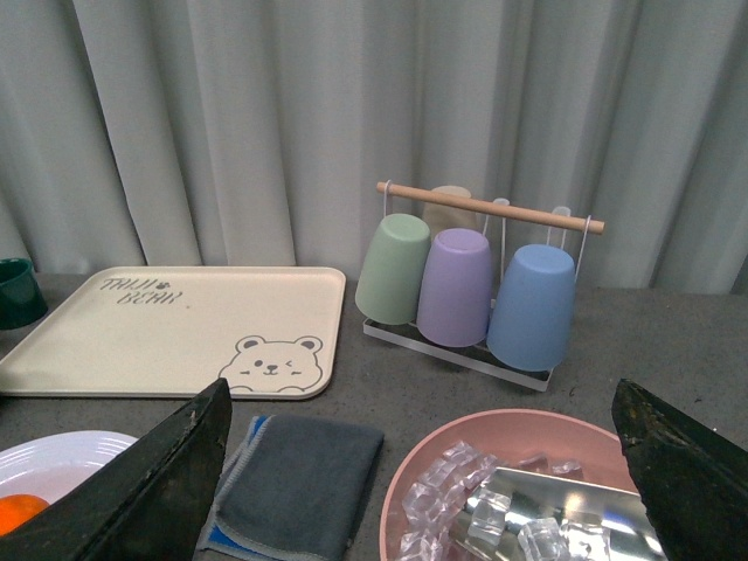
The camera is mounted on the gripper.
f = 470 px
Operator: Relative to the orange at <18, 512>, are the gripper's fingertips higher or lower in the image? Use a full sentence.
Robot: The gripper's fingertips are higher in the image.
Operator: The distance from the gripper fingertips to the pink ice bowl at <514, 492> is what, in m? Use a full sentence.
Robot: Right now, the pink ice bowl at <514, 492> is 0.257 m from the gripper tips.
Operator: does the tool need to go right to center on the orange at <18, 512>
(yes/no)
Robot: no
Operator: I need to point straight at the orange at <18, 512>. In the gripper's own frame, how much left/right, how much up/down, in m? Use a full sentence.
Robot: The alignment correction needed for the orange at <18, 512> in the gripper frame is 0.267 m left and 0.241 m down.
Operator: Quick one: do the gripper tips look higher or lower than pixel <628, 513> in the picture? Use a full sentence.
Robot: The gripper tips are higher in the picture.
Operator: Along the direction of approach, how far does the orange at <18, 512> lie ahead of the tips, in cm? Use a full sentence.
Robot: Counting only the direction the gripper points, the orange at <18, 512> is ahead of the jaw tips by 13.1 cm.
